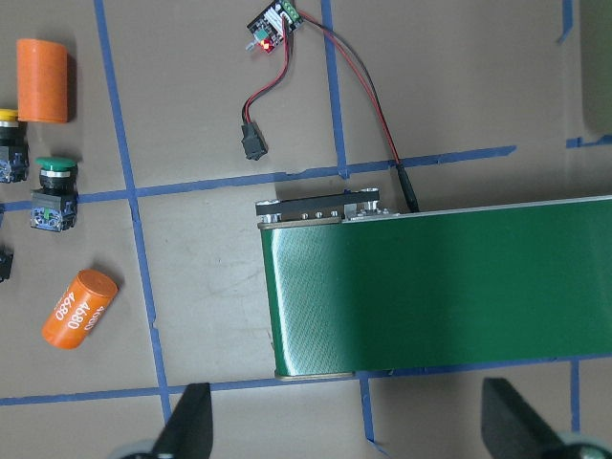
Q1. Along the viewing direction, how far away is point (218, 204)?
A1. Roughly 0.499 m from the viewpoint.

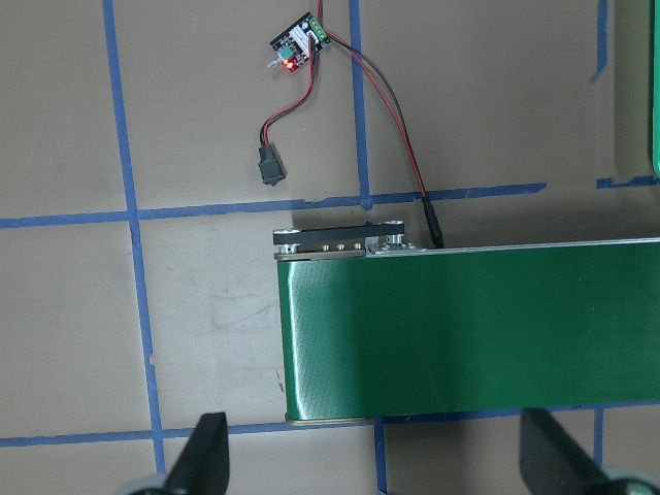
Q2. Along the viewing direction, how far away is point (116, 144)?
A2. Roughly 0.482 m from the viewpoint.

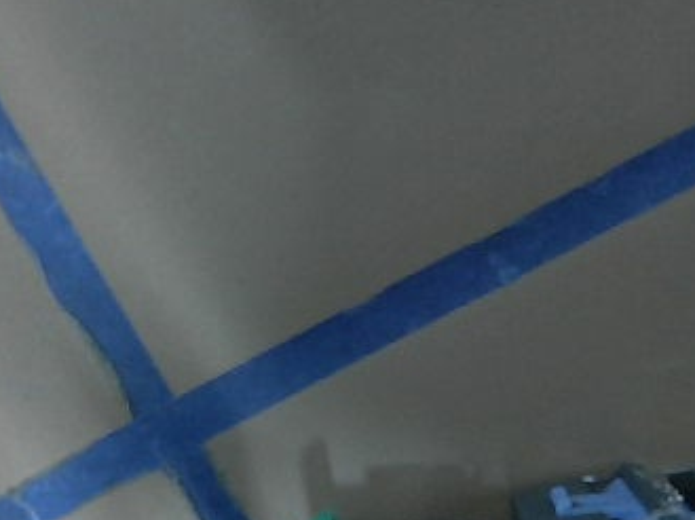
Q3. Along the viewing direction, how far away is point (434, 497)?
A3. Roughly 0.186 m from the viewpoint.

